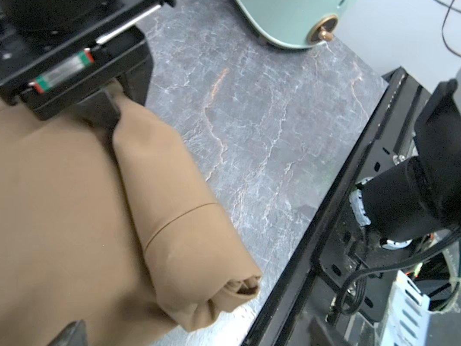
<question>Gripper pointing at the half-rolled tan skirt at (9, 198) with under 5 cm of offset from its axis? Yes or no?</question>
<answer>No</answer>
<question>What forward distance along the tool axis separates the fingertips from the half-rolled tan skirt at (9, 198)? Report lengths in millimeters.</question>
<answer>89 mm along the approach axis.</answer>
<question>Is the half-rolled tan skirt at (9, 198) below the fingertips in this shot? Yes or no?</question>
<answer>No.</answer>
